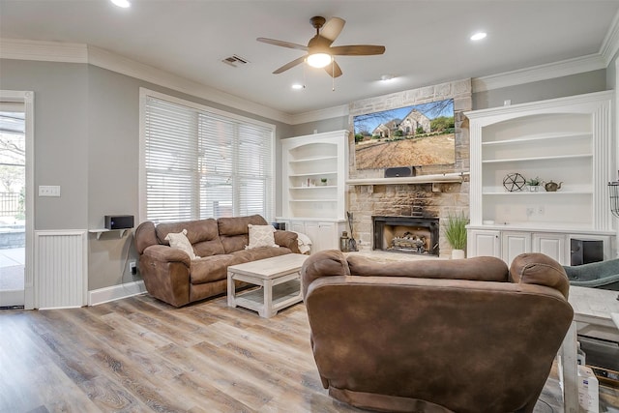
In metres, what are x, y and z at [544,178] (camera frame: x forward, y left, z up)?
(4.27, -3.24, 0.39)

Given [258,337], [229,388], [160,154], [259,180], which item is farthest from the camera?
[259,180]

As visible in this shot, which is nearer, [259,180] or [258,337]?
[258,337]

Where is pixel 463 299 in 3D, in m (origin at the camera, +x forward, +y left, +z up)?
(1.39, -0.69, -0.42)

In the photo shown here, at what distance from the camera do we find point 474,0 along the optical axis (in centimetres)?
279

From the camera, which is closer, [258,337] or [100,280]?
[258,337]

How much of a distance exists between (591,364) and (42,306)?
524 cm

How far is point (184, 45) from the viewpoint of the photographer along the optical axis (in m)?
3.61

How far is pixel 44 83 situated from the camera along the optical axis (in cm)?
353

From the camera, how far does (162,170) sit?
4453 mm

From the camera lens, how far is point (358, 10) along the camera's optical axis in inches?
115

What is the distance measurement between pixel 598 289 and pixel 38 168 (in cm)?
531

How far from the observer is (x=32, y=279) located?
11.5 ft

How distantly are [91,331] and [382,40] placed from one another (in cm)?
424

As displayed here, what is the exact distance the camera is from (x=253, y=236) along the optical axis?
198 inches

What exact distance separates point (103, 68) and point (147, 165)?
1261 millimetres

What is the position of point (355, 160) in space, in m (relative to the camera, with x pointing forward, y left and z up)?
(5.73, -0.85, 0.86)

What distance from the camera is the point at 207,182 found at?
5133 mm

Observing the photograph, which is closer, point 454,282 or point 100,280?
point 454,282

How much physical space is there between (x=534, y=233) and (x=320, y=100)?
3.91 meters

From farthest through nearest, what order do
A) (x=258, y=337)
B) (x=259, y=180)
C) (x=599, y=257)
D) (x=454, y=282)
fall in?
(x=259, y=180)
(x=599, y=257)
(x=258, y=337)
(x=454, y=282)

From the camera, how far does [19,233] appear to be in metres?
3.62

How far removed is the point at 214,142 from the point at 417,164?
3408mm
